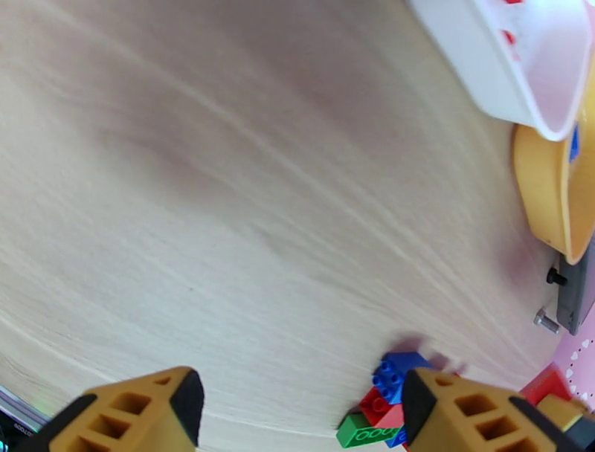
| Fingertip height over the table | 0.091 m |
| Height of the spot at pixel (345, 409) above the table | 0.000 m |
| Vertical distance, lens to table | 0.156 m |
